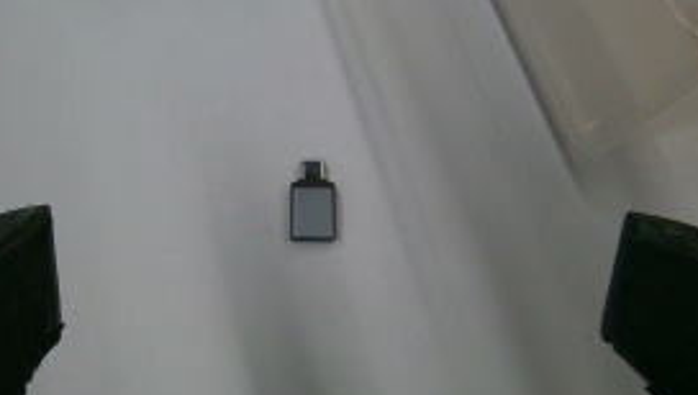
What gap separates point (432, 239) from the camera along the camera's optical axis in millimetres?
187

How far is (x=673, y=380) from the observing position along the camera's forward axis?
8.0 cm

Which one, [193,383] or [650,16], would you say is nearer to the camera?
[193,383]

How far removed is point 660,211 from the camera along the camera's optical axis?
201 mm

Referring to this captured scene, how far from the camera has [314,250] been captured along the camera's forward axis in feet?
0.594

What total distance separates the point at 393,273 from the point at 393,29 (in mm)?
90

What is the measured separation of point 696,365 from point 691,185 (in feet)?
0.489

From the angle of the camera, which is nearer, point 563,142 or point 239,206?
point 239,206

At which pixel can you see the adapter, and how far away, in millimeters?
[314, 211], 179 millimeters

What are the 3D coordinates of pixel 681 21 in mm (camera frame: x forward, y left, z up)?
(221, -121, 65)

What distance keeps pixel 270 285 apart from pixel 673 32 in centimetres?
17.6

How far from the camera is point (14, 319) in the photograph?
7.1cm

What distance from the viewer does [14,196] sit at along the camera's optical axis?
0.564 feet

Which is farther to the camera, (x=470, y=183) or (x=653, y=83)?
(x=653, y=83)

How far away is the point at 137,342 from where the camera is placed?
165 millimetres

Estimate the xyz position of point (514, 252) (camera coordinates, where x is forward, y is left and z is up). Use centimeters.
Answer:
(19.0, -5.3, -1.8)

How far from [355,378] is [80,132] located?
0.399ft

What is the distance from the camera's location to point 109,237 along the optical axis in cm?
17.3
